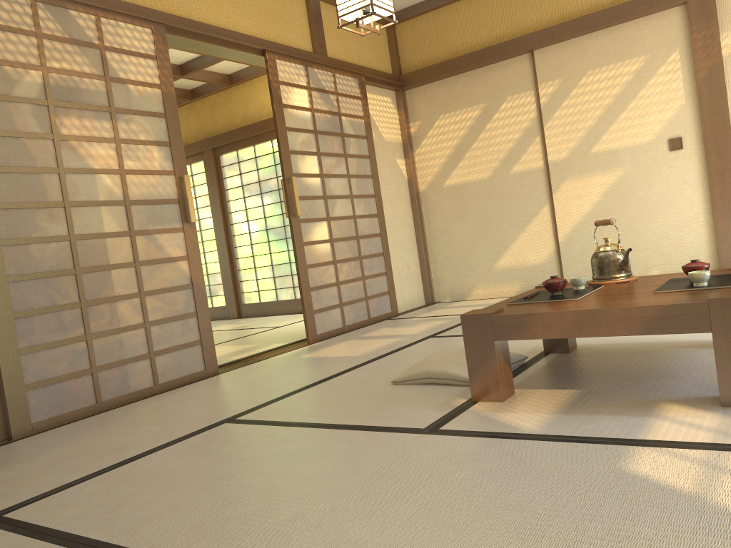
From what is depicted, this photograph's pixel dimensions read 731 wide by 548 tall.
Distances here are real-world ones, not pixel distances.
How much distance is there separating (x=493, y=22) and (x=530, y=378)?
168 inches

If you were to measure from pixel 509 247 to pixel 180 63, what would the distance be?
4.20 meters

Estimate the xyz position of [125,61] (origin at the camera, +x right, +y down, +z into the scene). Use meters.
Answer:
(-1.43, -1.27, 3.77)

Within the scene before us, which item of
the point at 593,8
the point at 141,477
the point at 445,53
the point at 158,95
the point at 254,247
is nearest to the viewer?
the point at 141,477

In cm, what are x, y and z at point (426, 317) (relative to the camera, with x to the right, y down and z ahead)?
(52, 38, 541)

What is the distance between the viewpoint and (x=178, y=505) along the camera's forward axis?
1848mm

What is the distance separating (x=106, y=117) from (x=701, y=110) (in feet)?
14.4

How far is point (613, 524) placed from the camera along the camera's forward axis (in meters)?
1.36

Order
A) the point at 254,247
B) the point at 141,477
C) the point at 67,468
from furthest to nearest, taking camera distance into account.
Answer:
the point at 254,247
the point at 67,468
the point at 141,477

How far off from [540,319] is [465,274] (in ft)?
13.6

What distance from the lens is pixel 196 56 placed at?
7.00 meters

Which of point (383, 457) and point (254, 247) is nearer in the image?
point (383, 457)

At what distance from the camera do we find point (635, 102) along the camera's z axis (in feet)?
17.5

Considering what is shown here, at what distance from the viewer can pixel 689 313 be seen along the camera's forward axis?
80.2 inches

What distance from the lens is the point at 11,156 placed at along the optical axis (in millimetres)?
3168

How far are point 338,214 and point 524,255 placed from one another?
1908 mm

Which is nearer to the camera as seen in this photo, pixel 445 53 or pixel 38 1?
pixel 38 1

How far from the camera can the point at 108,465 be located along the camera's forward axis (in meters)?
2.36

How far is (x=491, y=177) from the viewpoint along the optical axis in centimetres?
615

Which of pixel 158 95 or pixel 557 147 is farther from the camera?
pixel 557 147

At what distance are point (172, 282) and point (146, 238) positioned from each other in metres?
0.31

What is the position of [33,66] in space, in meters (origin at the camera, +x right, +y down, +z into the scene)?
(-1.73, -1.08, 3.30)

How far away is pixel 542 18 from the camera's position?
568 cm
